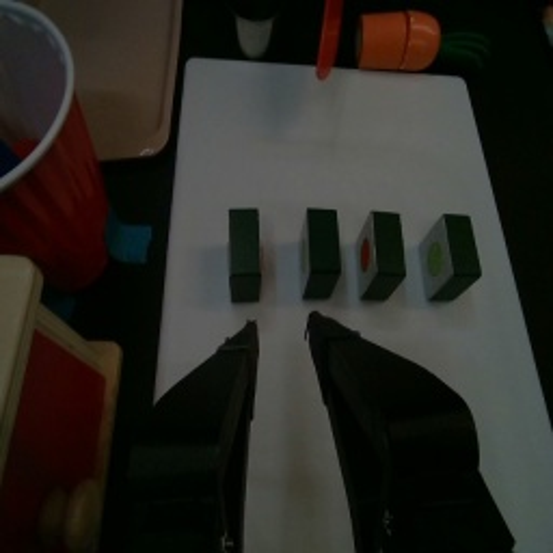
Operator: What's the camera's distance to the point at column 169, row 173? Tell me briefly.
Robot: About 26.1 cm.
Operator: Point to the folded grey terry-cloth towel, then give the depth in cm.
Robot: This photo doesn't show any folded grey terry-cloth towel.
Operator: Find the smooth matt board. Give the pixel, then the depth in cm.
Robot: column 325, row 154, 27.7 cm
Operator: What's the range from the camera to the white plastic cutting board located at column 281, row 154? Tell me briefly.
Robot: About 27.3 cm from the camera.
